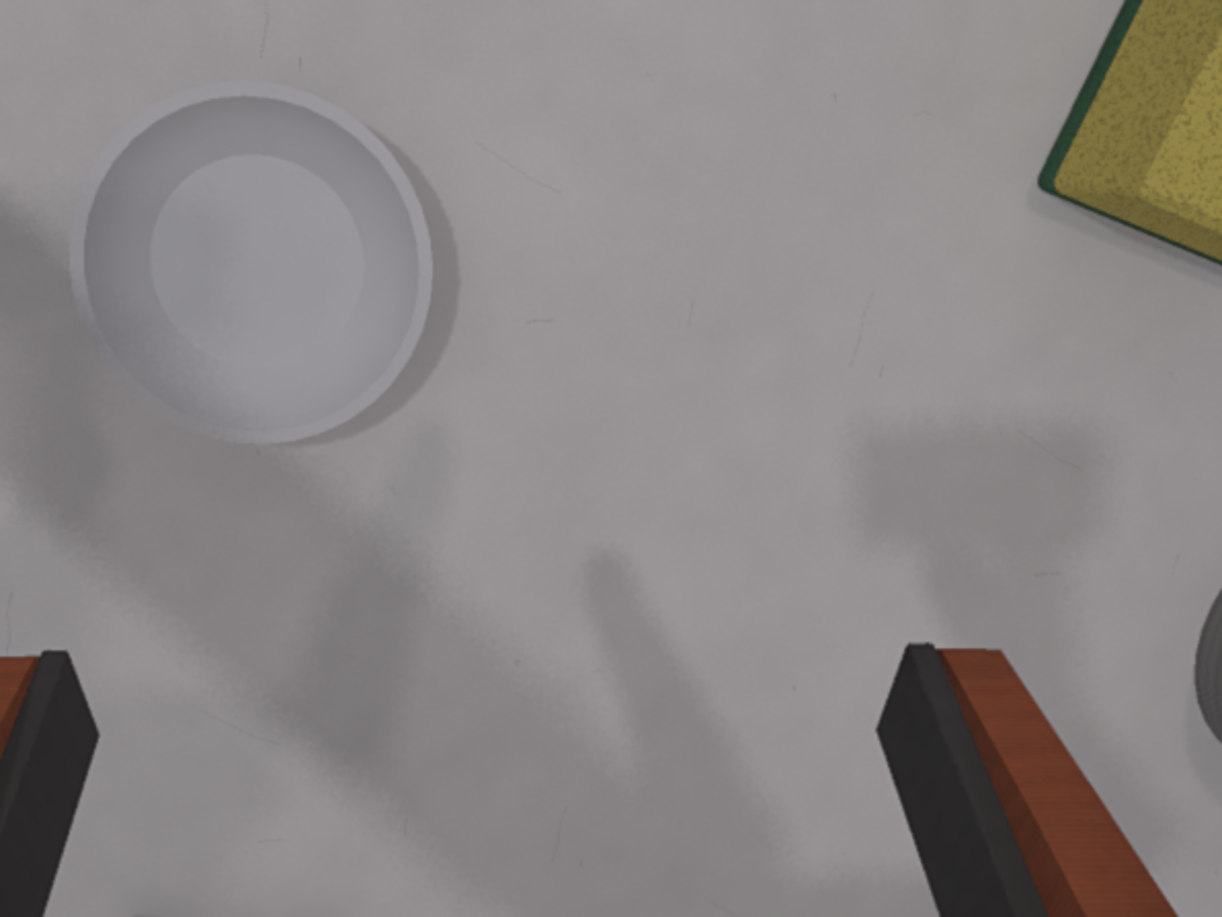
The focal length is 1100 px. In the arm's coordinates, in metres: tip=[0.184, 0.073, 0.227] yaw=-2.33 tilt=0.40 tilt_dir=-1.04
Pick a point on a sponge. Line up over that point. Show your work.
Sponge: pixel (1206, 132)
Spot straight below the gripper: (393, 330)
Error right in the image ~ 0.169 m
Error up in the image ~ 0.039 m
Image right, in the arm's axes = (cos(yaw), sin(yaw)) = (cos(-2.33), sin(-2.33)) = (-0.688, -0.725)
Image up, in the arm's axes = (-sin(yaw), cos(yaw)) = (0.725, -0.688)
Move = error right * image right + error up * image up = 0.169 * (-0.688, -0.725) + 0.039 * (0.725, -0.688) = (-0.088, -0.149) m
Target = tip + move = (0.184, 0.073) + (-0.088, -0.149) = (0.096, -0.076) m
Length of the move = sqrt((-0.088)**2 + (-0.149)**2) = 0.173 m
Lined up to begin with (within 0.02 m)? 0.173 >= 0.02, so no
